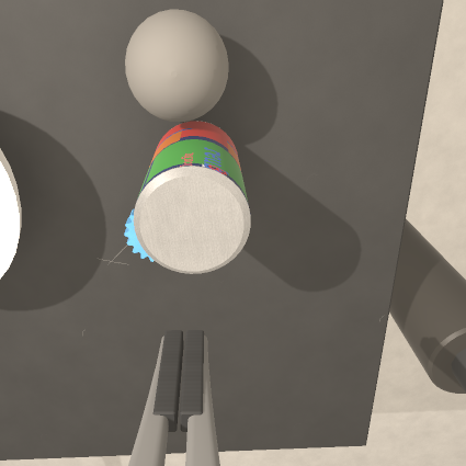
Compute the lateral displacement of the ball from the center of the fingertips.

Left 10 millimeters.

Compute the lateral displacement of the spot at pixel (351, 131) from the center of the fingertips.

Right 118 millimeters.

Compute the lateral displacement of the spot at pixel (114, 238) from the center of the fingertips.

Left 74 millimeters.

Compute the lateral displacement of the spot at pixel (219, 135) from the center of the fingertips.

Right 16 millimeters.

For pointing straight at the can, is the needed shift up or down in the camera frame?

Up.

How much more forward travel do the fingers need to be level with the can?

96 millimeters.

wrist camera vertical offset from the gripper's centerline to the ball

Up 81 millimeters.

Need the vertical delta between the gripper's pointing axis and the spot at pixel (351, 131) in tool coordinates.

Up 30 millimeters.

